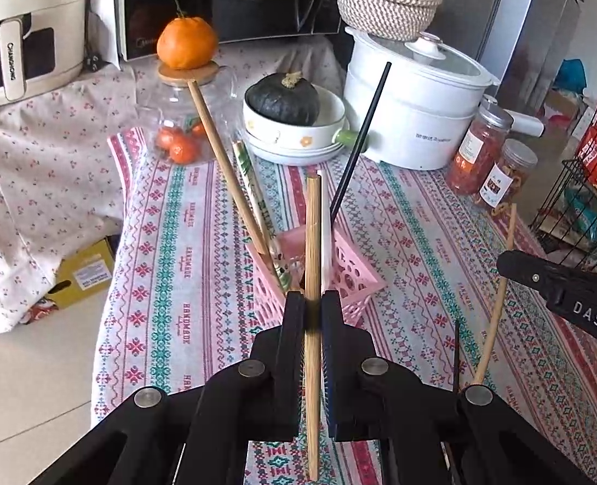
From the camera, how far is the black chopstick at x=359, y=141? Somewhere near 25.3 centimetres.
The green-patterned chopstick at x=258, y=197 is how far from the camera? Its depth is about 23.6 centimetres.
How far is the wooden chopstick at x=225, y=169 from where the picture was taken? Approximately 18.6 centimetres.
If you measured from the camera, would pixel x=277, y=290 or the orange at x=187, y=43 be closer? The closer one is pixel x=277, y=290.
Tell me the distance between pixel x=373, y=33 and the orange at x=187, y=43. Around 28.6 centimetres, point to point.
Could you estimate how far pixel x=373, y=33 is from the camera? Estimated at 44.3 centimetres.
